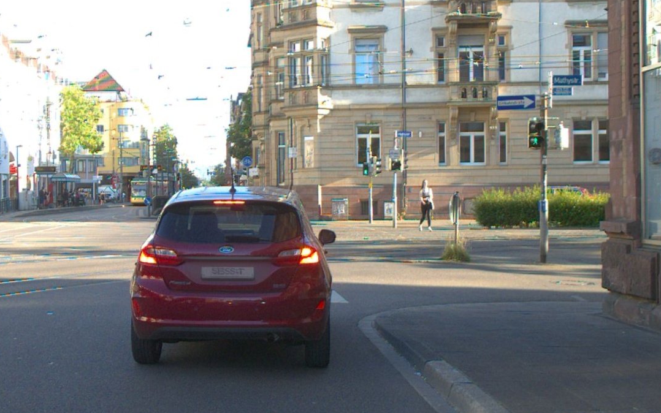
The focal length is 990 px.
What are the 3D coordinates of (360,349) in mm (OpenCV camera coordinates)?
(273, 1269, 9316)

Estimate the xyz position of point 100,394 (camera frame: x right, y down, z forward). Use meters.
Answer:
(-1.68, 1.31, 7.14)

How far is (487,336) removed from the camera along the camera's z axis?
31.1 ft

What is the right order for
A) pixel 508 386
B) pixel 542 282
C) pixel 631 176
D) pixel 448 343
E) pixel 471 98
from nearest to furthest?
1. pixel 508 386
2. pixel 448 343
3. pixel 631 176
4. pixel 542 282
5. pixel 471 98

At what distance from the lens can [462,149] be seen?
55.2 meters

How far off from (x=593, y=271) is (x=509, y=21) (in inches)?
1283

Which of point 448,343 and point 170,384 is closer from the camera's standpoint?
point 170,384

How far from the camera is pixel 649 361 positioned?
8278mm

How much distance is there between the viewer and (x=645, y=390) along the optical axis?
7138 mm

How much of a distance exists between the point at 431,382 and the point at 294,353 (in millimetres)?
1546

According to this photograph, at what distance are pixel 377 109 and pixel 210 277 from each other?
42423 mm

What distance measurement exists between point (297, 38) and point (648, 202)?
40.4 meters

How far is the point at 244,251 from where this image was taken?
7698 mm

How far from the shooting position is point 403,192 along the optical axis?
163 ft

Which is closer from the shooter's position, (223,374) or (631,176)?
(223,374)

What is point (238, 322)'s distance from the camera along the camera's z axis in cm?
759

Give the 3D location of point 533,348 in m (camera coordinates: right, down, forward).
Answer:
(1.74, 1.18, 8.81)

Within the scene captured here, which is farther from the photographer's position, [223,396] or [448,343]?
[448,343]

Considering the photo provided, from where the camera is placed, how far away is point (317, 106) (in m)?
49.0

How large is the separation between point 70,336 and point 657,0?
6879mm

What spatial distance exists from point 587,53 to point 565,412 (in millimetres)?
45174

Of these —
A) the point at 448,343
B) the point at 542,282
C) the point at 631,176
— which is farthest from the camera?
the point at 542,282

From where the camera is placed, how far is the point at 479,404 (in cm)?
688
